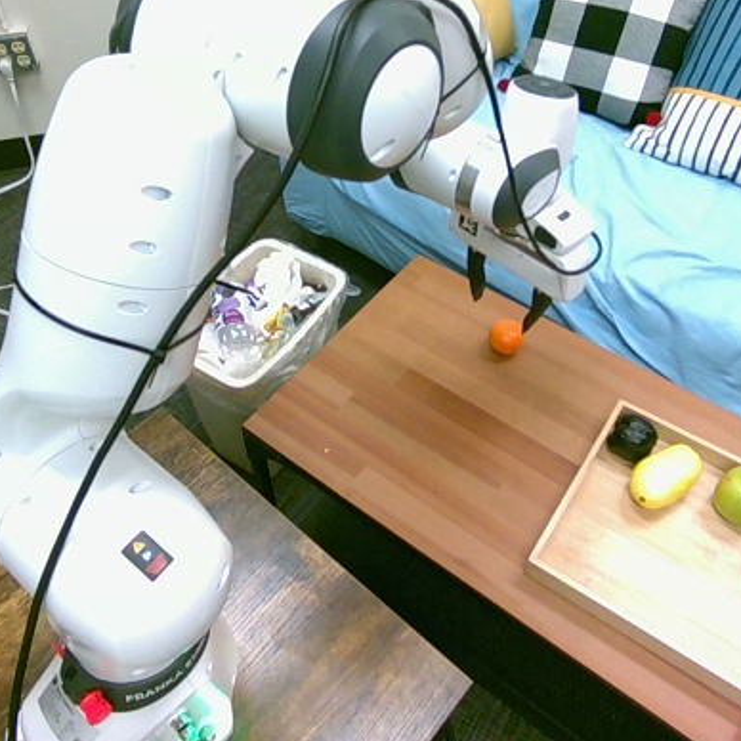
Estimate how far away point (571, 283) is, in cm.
90.0
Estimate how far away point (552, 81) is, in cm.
81.8
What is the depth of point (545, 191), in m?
0.805
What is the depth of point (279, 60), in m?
0.414
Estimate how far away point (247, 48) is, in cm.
42.4
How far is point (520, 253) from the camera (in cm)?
94.3
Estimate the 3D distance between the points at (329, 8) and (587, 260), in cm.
58.2
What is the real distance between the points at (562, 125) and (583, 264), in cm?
17.9
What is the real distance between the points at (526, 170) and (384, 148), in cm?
36.9
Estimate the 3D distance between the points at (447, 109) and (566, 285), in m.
0.389
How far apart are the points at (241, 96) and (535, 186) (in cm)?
42.4
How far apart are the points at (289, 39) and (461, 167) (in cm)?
40.3
